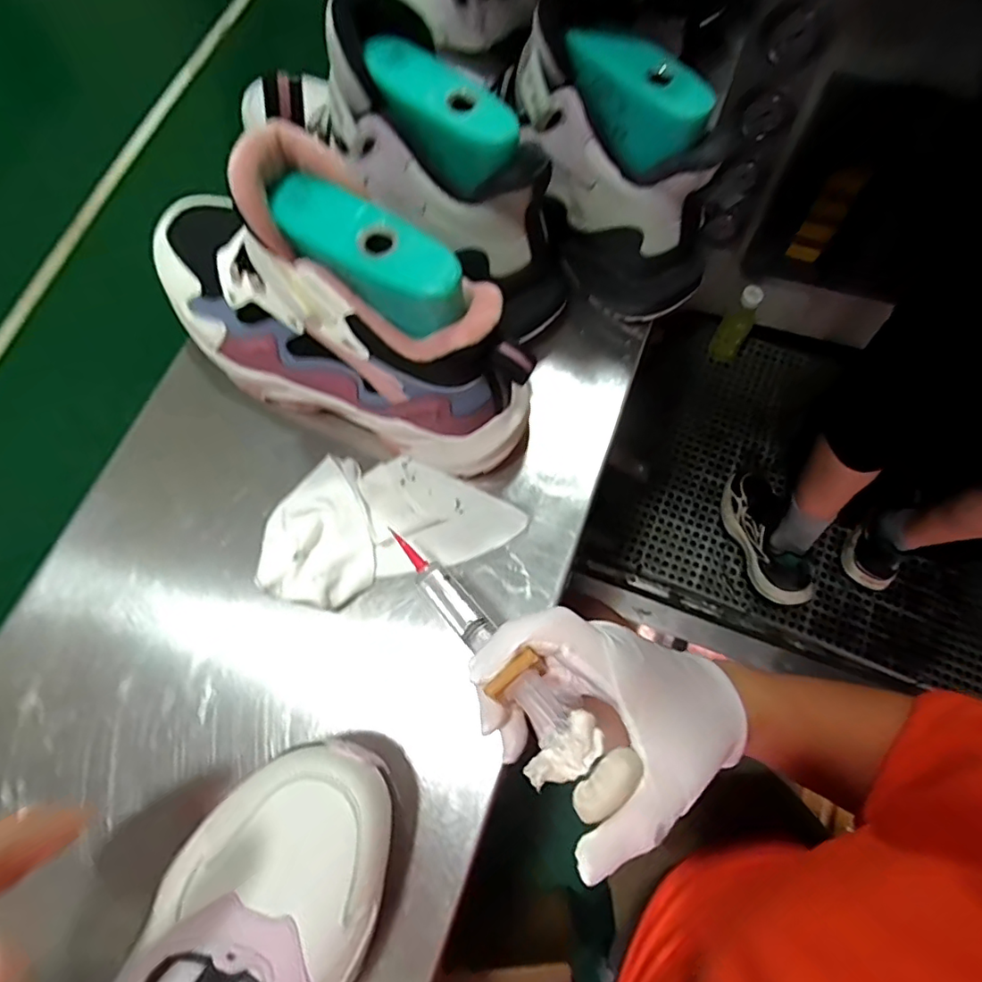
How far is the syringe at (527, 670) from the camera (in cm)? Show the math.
Endpoints: (390, 532), (637, 788)
Actual span: about 16.2 cm
Apparent span = sqrt((637 - 390)^2 + (788 - 532)^2) = 356 px
Focal length: about 570 px
Depth = focal length * actual span / apparent span = 570 * 16.2 / 356 = 25.9 cm
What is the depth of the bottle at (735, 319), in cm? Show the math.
Endpoints: (757, 285), (715, 362)
Actual span: about 18.6 cm
Apparent span = sqrt((757 - 715)^2 + (362 - 285)^2) = 88 px
Depth = focal length * actual span / apparent span = 570 * 18.6 / 88 = 120.5 cm
